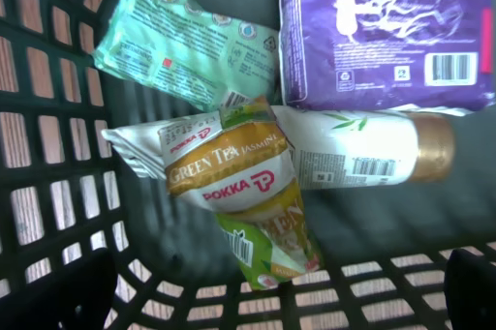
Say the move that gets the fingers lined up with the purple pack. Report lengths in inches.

Right 2.5 in, then up 2.0 in

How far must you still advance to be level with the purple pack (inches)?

~4.7 in

